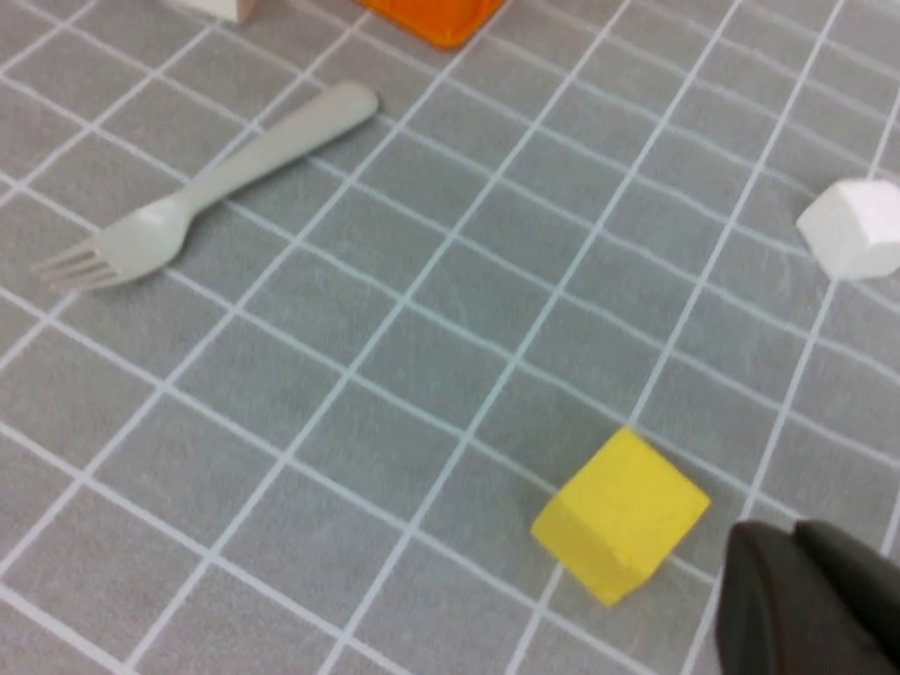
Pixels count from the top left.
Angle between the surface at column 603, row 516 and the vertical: 88°
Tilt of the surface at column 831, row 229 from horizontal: 84°
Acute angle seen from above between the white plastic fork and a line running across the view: 47°
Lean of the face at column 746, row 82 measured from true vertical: 90°
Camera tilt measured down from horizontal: 56°
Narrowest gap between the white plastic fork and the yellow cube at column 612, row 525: 6 inches
